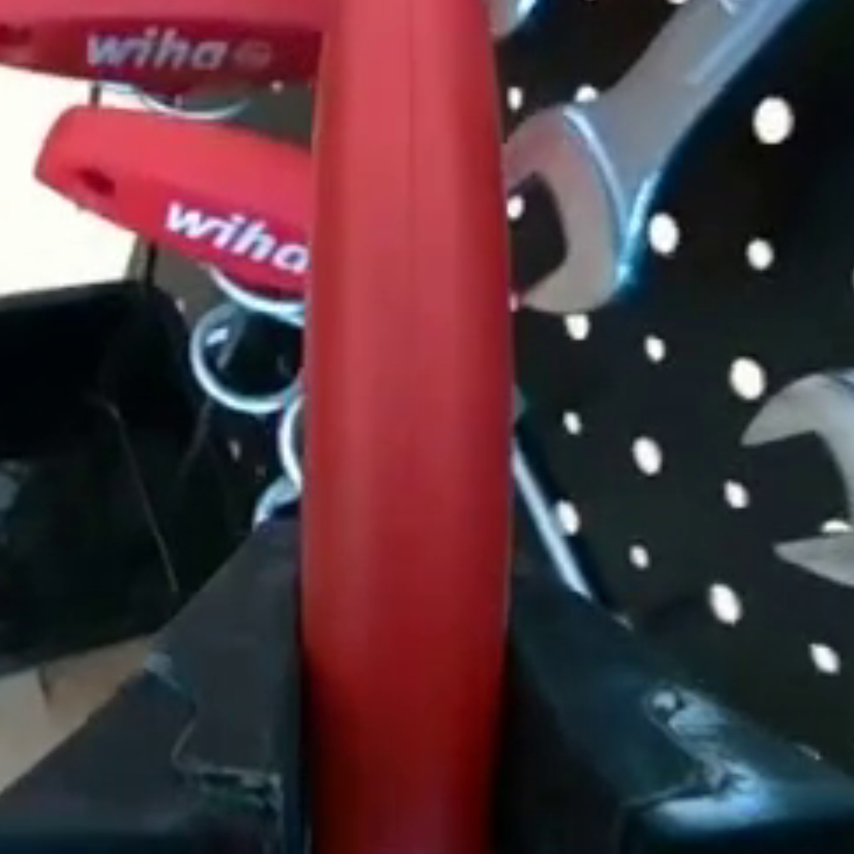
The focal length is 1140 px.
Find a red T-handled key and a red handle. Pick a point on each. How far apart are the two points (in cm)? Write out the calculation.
Red T-handled key: pixel (197, 183), depth ≈ 17.7 cm
Red handle: pixel (159, 19), depth ≈ 19.1 cm
Difference in the image plane ≈ 3.1 cm
Depth difference = 19.1 − 17.7 = 1.4 cm
Distance = √(difference in the image plane² + depth difference²) = √(3.1² + 1.4²) = 3.4 cm
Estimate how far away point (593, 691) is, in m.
0.072
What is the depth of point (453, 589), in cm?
7.8
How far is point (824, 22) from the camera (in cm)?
12.8
